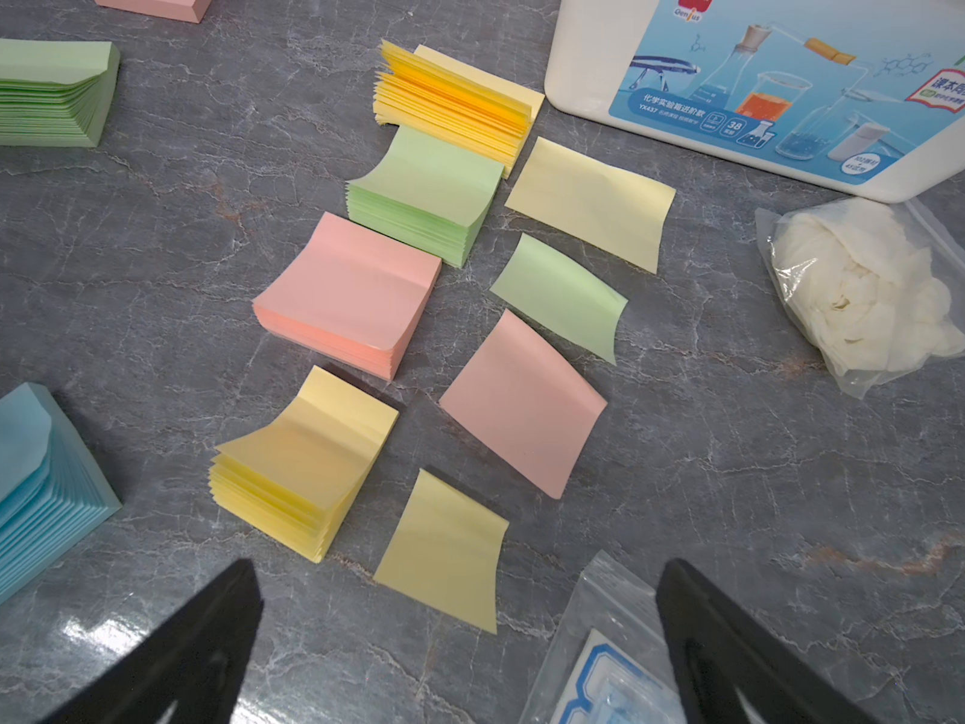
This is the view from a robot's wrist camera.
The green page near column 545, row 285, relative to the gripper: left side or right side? right
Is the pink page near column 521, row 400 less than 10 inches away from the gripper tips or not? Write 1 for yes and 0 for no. 1
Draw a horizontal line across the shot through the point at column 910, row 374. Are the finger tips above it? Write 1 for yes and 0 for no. 0
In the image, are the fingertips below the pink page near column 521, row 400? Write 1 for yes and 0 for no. 1
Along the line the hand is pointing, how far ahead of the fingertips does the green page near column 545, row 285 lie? about 7.2 inches
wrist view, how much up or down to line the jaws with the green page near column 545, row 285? up: 0.4 inches
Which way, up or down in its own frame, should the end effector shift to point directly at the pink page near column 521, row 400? down
